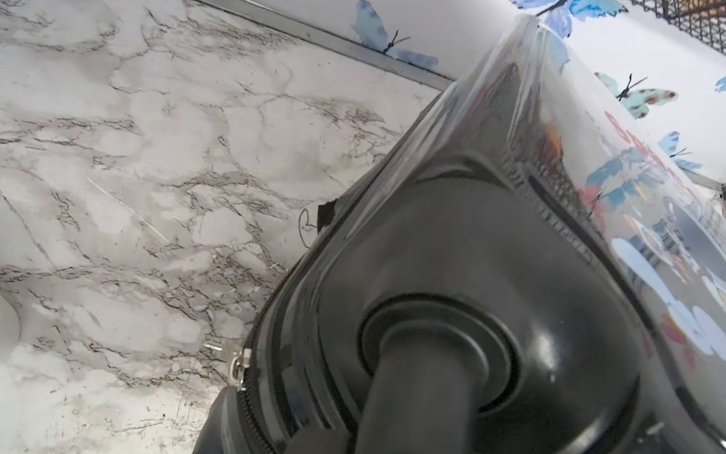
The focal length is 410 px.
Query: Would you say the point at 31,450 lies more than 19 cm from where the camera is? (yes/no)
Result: yes
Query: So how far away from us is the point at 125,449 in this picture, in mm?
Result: 352 mm
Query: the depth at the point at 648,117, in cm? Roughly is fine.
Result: 66 cm
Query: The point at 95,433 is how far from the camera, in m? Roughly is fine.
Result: 0.35 m
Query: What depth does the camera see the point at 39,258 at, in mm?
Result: 373 mm
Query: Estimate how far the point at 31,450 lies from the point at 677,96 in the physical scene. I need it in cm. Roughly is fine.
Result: 87 cm
